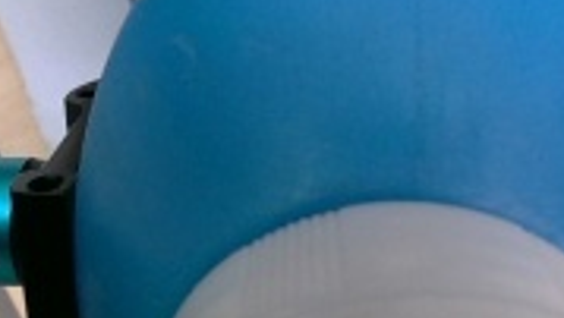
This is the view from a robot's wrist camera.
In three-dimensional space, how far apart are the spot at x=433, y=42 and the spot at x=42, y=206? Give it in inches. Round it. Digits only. 2
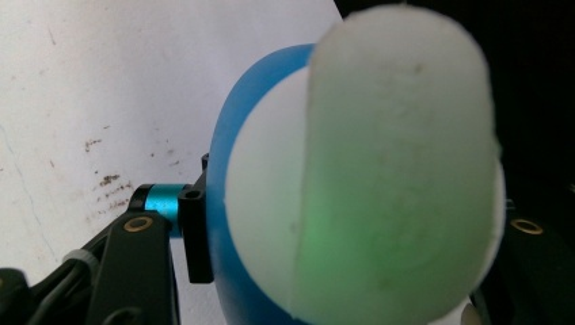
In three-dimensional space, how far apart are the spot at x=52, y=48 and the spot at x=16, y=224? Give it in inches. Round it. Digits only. 6
